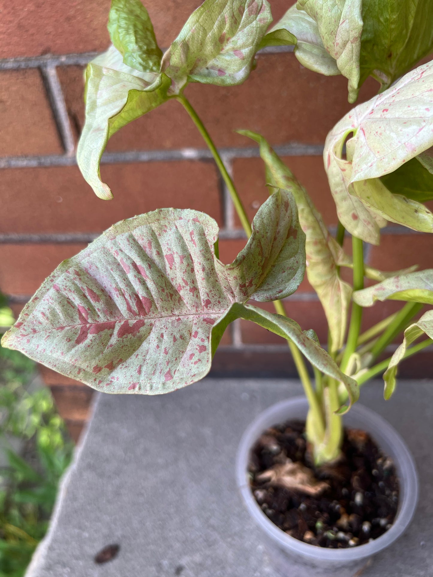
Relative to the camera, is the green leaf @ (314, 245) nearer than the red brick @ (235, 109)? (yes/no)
yes
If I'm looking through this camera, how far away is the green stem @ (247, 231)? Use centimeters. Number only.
29.1
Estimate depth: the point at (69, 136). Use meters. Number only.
0.369
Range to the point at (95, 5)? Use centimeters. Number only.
32.3
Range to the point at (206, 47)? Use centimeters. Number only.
24.4
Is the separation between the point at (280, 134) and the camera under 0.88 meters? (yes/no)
yes
